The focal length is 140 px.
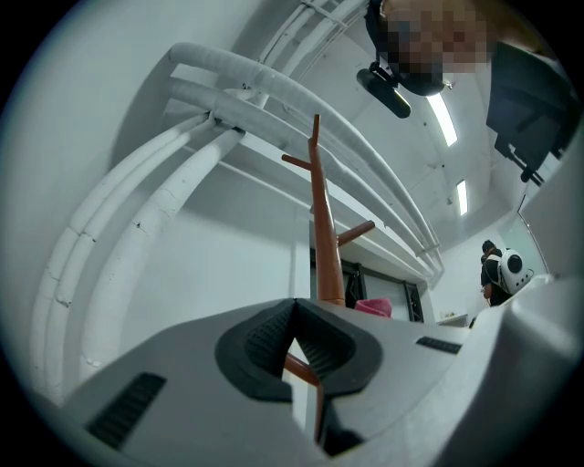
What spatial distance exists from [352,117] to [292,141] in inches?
55.73

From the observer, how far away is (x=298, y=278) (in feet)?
1.982

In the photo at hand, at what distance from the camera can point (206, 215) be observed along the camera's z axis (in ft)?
1.711

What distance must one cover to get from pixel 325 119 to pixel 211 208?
0.652 metres

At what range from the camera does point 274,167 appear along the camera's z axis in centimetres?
78.5

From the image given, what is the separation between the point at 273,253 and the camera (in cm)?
62.0

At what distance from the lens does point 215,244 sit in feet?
1.616

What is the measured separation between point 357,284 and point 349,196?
0.835 metres

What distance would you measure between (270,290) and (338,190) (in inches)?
34.97

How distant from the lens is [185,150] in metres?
0.579

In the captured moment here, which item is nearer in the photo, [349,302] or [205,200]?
[205,200]

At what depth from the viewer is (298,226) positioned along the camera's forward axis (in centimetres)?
76.8

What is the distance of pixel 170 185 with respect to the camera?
0.870 feet

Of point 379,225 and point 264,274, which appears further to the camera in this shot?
point 379,225

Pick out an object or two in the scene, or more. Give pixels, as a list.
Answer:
- slanted wooden peg (300, 369)

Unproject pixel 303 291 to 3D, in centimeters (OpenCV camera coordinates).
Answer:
(4.6, 25.9, 58.3)

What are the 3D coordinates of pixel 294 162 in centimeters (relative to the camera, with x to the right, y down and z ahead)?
(0.3, -17.5, 31.7)
